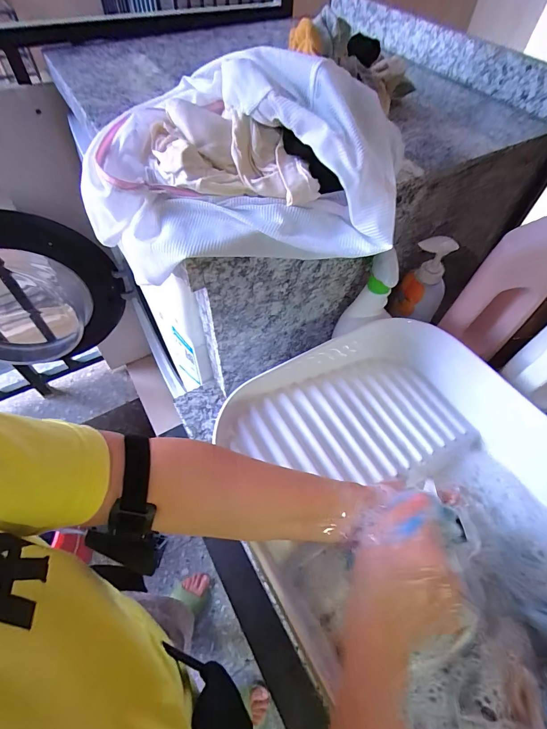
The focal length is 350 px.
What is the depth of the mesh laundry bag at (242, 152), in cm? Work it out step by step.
Endpoints: (81, 163), (402, 163)
True size ≈ 34.9 cm
Apparent size = 402 - 81 = 321 px
Distance = focal length * true size / apparent size = 350 * 34.9 / 321 = 38.1 cm
